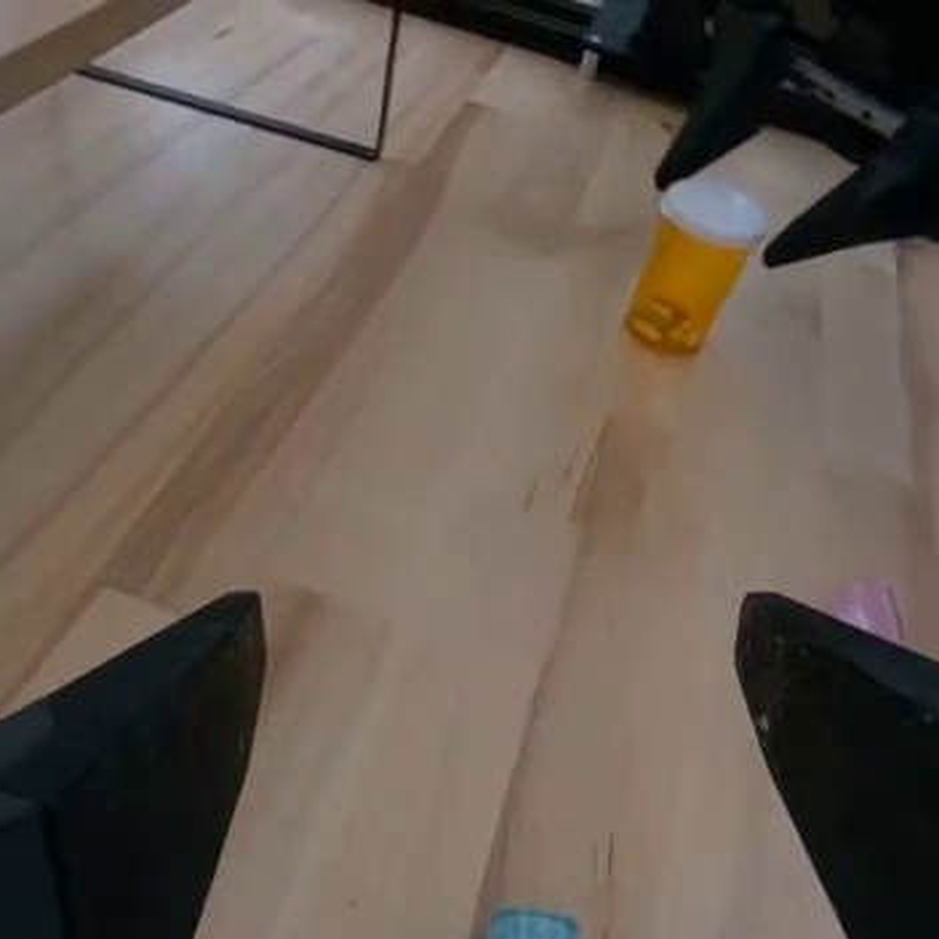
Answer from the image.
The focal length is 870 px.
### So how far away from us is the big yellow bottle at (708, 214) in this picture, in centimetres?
I'd estimate 36.4 centimetres.

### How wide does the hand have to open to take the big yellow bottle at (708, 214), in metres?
The big yellow bottle at (708, 214): about 0.039 metres.

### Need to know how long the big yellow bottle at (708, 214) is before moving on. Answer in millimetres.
77 millimetres.

